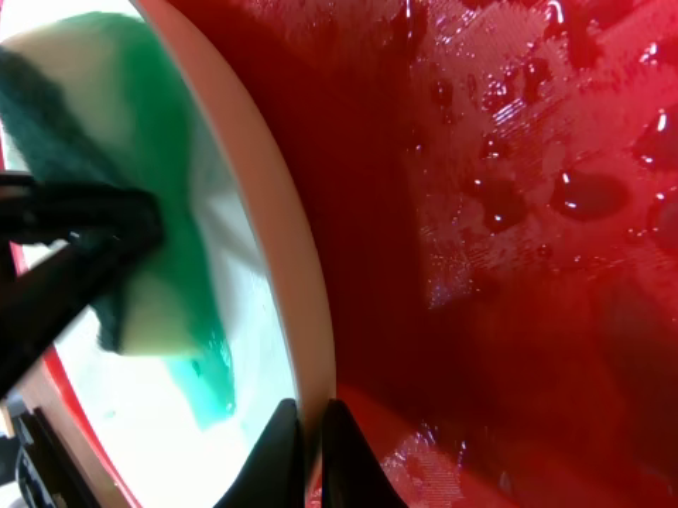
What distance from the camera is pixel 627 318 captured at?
63 mm

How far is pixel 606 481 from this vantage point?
0.071m

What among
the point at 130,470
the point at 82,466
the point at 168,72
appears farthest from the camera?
the point at 82,466

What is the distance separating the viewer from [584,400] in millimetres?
70

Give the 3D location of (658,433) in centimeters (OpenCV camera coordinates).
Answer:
(4.3, 2.5, 6.5)

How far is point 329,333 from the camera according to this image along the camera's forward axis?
0.095 metres

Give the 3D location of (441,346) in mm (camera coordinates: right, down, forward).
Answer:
(19, 17, 85)

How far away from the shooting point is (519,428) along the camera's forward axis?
79 mm

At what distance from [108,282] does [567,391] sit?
0.107 m

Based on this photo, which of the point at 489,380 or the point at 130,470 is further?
the point at 130,470

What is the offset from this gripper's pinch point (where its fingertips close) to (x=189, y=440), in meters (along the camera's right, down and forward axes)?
(-0.049, 0.034, 0.069)

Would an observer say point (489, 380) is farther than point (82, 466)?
No

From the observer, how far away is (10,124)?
0.105 m

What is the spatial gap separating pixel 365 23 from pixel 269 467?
7.2 cm

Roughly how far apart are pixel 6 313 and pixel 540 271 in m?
0.119

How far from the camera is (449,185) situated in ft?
0.247

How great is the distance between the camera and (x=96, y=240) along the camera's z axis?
0.115 metres

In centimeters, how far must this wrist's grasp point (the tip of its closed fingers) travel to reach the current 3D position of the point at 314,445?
0.8

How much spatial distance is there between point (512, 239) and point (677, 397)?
0.029 meters

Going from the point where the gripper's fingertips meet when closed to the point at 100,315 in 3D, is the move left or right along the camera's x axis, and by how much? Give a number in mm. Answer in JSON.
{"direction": "left", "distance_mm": 60}

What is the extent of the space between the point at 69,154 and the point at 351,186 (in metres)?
0.070

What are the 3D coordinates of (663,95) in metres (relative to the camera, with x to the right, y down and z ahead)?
(0.037, -0.018, 0.055)

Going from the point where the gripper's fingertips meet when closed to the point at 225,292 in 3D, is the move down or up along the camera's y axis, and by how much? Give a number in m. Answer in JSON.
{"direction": "up", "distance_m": 0.024}

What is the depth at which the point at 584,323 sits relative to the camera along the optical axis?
0.221 ft

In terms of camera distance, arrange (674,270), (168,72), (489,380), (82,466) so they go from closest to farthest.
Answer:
(674,270) → (489,380) → (168,72) → (82,466)

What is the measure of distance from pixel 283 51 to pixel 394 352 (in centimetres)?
6.5

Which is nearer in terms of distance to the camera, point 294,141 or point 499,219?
point 499,219
